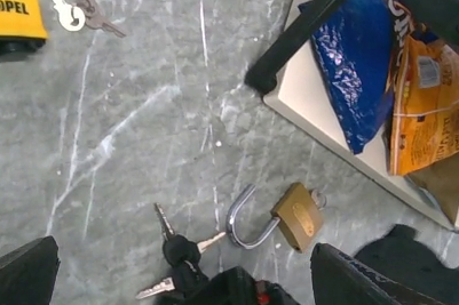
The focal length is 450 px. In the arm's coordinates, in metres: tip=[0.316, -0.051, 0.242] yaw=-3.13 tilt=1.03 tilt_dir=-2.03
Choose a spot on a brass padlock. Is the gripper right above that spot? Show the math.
Brass padlock: at (8, 29)
Spot straight below the gripper: (10, 216)
Gap right in the image ≈ -0.012 m
Gap up in the image ≈ 0.128 m
Image right, in the arm's axes = (cos(yaw), sin(yaw)) = (cos(-3.13), sin(-3.13)) = (-1.000, -0.012)
Image up, in the arm's axes = (-sin(yaw), cos(yaw)) = (0.012, -1.000)
Move = gap right × image right + gap up × image up = -0.012 × (-1.000, -0.012) + 0.128 × (0.012, -1.000) = (0.014, -0.128) m
Goal = tip + move = (0.316, -0.051) + (0.014, -0.128) = (0.330, -0.179) m
Distance to move = √(0.014² + (-0.128)²) = 0.129 m
Lined up (within 0.02 m)? 0.129 ≥ 0.02, so no
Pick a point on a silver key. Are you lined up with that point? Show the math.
Silver key: at (165, 286)
Spot straight below the gripper: (10, 216)
Gap right in the image ≈ 0.137 m
Gap up in the image ≈ -0.069 m
Image right, in the arm's axes = (cos(yaw), sin(yaw)) = (cos(-3.13), sin(-3.13)) = (-1.000, -0.012)
Image up, in the arm's axes = (-sin(yaw), cos(yaw)) = (0.012, -1.000)
Move = gap right × image right + gap up × image up = 0.137 × (-1.000, -0.012) + (-0.069) × (0.012, -1.000) = (-0.138, 0.067) m
Goal = tip + move = (0.316, -0.051) + (-0.138, 0.067) = (0.178, 0.016) m
Distance to move = √((-0.138)² + 0.067²) = 0.153 m
Lined up (within 0.02 m)? 0.153 ≥ 0.02, so no
